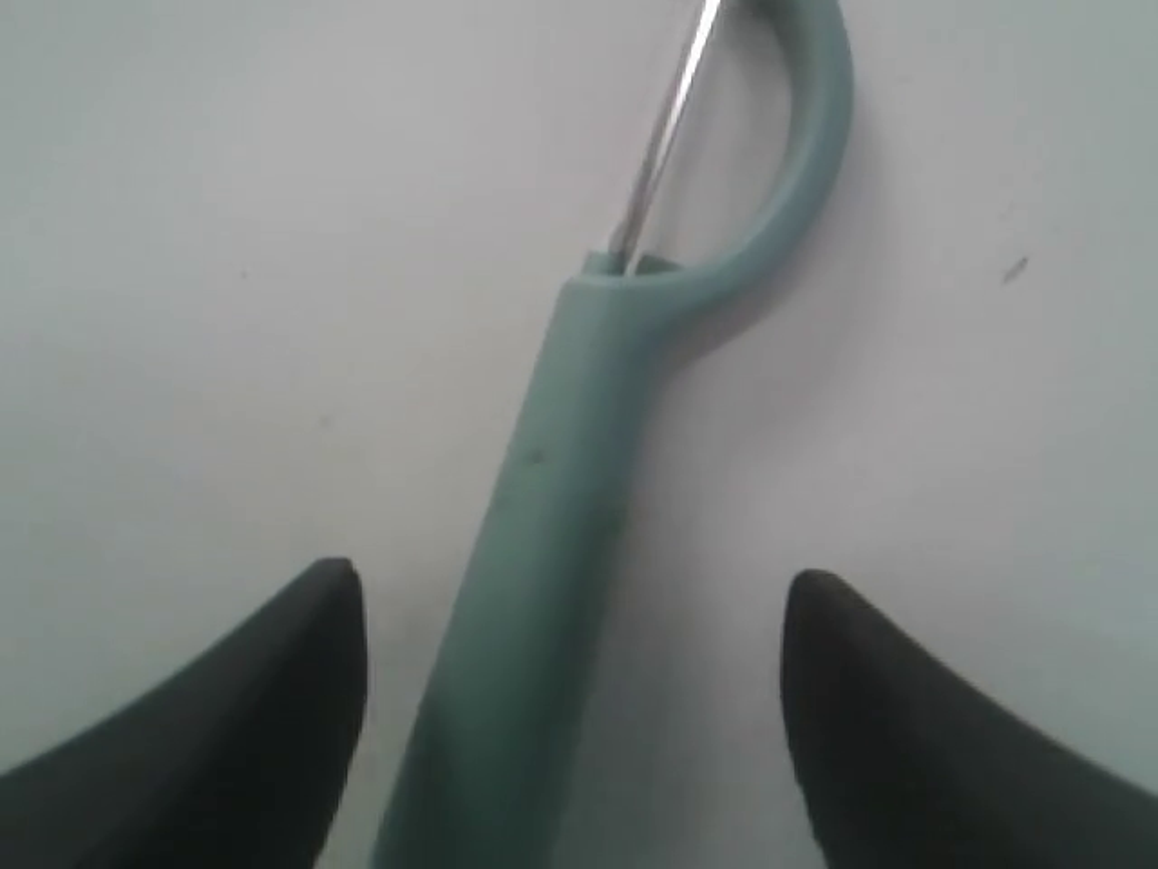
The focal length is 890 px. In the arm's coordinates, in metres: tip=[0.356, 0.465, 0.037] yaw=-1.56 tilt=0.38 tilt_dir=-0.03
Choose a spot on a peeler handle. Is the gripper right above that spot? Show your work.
Peeler handle: at (484, 764)
Going straight down, the gripper lands at: (573, 631)
Gap right in the image ≈ -0.012 m
Gap up in the image ≈ -0.016 m
Image right, in the arm's axes = (cos(yaw), sin(yaw)) = (cos(-1.56), sin(-1.56)) = (0.011, -1.000)
Image up, in the arm's axes = (-sin(yaw), cos(yaw)) = (1.000, 0.011)
Move = gap right × image right + gap up × image up = -0.012 × (0.011, -1.000) + (-0.016) × (1.000, 0.011) = (-0.016, 0.012) m
Goal = tip + move = (0.356, 0.465) + (-0.016, 0.012) = (0.340, 0.477) m
Length of the move = √((-0.016)² + 0.012²) = 0.02000 m
Lined up (within 0.02 m)? 0.02000 ≥ 0.02, so no
